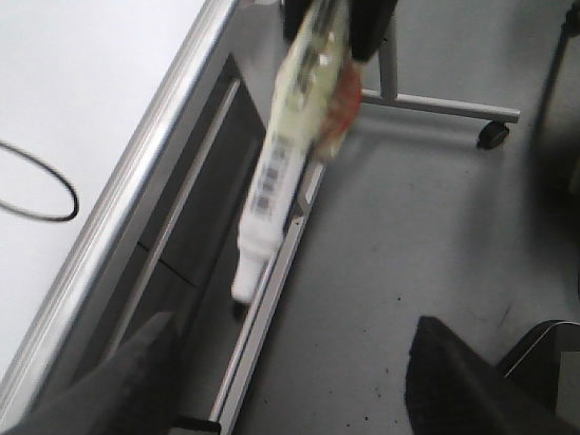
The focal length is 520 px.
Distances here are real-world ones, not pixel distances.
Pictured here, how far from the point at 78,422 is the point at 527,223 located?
3.636 feet

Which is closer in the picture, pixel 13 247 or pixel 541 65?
pixel 13 247

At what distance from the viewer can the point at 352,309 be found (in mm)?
1057

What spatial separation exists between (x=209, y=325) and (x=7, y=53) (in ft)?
2.777

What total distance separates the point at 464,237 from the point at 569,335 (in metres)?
0.304

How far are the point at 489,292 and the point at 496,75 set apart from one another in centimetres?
54.2

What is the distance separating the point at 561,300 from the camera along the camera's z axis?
0.975 meters

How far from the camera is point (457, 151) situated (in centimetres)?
116.6

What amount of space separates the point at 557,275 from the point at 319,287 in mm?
458

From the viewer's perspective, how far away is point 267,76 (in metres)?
0.530

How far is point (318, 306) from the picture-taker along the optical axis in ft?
3.523

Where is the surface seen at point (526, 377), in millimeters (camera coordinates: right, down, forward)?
(366, 247, 817)

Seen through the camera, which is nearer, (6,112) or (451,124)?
(6,112)

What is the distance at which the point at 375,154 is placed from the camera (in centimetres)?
120.4

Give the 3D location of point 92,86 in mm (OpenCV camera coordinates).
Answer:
(-115, -76, 303)

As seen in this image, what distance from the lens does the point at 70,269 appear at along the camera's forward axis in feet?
0.954

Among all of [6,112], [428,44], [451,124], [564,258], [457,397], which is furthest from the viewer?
[428,44]

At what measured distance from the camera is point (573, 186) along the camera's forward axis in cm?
103.3

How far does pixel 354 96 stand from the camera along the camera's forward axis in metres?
0.158

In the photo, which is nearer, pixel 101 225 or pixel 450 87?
pixel 101 225

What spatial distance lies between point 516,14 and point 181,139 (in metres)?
1.228

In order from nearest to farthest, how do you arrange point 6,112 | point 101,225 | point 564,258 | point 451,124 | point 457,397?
point 457,397 → point 6,112 → point 101,225 → point 564,258 → point 451,124

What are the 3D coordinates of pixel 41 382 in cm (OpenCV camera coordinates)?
(-12.9, 8.6, 27.7)
